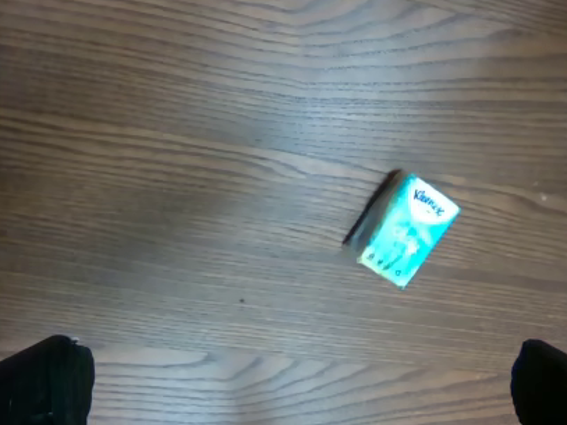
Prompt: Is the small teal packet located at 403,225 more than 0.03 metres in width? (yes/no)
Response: yes

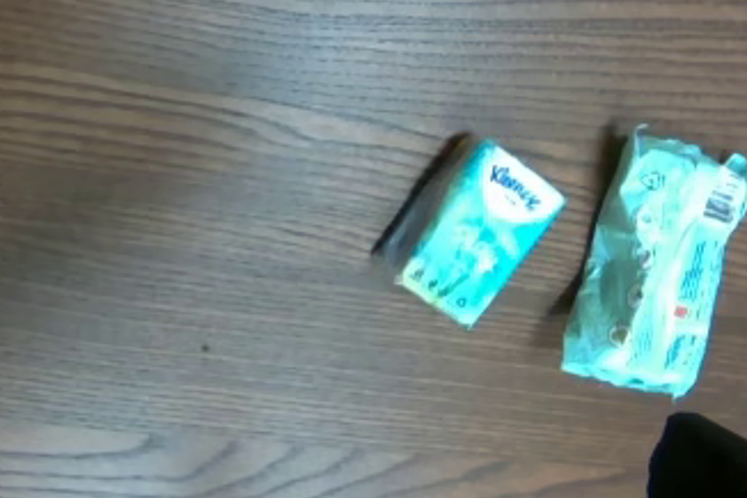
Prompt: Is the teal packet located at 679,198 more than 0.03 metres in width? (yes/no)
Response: yes

